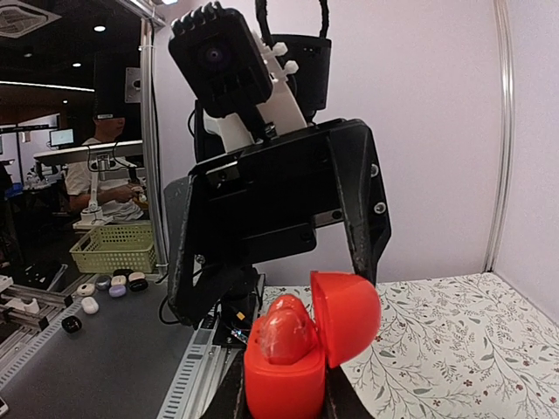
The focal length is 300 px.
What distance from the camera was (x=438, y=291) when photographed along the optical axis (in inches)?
27.20

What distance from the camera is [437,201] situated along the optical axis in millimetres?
772

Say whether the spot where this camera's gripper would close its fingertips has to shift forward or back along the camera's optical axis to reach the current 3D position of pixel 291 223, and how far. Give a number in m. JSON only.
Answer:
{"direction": "forward", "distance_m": 0.079}

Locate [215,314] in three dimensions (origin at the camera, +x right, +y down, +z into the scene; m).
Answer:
(-0.146, 0.238, 0.626)

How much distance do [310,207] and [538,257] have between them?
0.796 metres

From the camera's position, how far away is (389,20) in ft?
2.123

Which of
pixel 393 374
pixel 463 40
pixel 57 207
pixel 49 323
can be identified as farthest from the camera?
pixel 57 207

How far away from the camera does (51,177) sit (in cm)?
301.5

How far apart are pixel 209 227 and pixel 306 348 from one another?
0.352ft

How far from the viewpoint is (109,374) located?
16.64 inches

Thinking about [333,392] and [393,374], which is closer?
[333,392]

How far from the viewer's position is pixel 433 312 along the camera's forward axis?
0.609 meters

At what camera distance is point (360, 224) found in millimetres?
101

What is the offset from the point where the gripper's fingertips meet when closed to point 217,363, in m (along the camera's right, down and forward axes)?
(-0.116, 0.232, 0.393)

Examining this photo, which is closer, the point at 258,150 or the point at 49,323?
the point at 258,150

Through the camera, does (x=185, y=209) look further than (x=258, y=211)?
No

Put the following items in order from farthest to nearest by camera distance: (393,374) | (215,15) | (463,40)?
(463,40), (393,374), (215,15)

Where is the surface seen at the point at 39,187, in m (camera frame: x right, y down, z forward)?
(-2.893, -0.248, 2.762)

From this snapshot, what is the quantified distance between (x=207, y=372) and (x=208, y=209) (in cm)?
42.6

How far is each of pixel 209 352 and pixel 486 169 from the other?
88.1 cm

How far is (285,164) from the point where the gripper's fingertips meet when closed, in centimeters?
9.6

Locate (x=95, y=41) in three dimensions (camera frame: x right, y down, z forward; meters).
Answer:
(-2.595, -2.335, 3.167)

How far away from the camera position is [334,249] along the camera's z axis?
2.672 ft

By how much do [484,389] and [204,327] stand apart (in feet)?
1.844

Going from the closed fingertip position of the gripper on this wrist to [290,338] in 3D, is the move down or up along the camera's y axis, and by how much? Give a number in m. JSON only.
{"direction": "up", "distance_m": 0.023}

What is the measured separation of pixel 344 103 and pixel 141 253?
0.698m

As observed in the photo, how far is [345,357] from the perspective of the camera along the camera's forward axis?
0.068 metres
